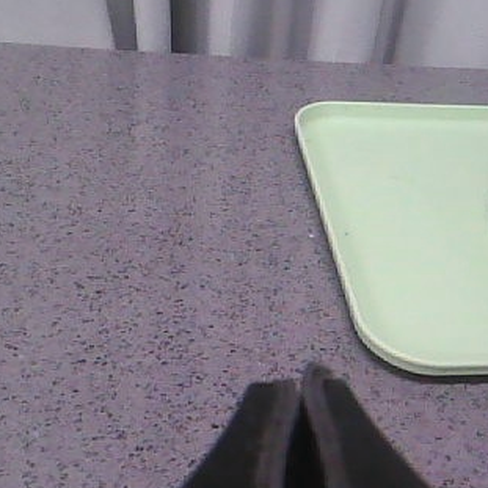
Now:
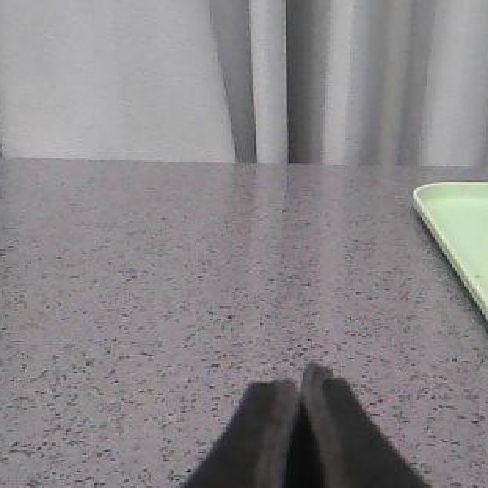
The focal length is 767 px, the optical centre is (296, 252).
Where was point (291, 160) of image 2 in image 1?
[173, 48]
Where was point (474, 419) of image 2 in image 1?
hidden
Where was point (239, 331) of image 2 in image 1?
[107, 311]
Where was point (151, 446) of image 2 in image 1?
[15, 470]
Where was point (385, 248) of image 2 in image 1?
[261, 189]
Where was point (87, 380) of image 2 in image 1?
out of view
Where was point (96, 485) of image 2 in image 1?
out of view
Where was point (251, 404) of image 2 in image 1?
on the gripper
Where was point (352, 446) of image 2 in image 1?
on the gripper
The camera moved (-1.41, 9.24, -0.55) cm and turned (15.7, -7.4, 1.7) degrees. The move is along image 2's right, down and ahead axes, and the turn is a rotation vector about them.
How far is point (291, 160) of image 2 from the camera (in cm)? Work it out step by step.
Match in image 1: (173, 48)
Lens distortion: small
Corrected for the turn = (173, 48) rotated by (-15.7, 7.4, -1.7) degrees = (273, 266)
Shift in y = 266 - 160 = 106 px
Pixels from centre = 266 - 252 = 14 px
Depth = (focal length * move down - pixels from centre * move ahead) / shift = (767 * 9.24 - 14 * (-0.55)) / 106 = (7087.08 - (-7.7)) / 106 = 7094.78 / 106 = 66.9 cm
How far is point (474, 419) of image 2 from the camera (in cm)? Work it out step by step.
Match in image 1: hidden, so can't triangulate
Depth: about 29.5 cm
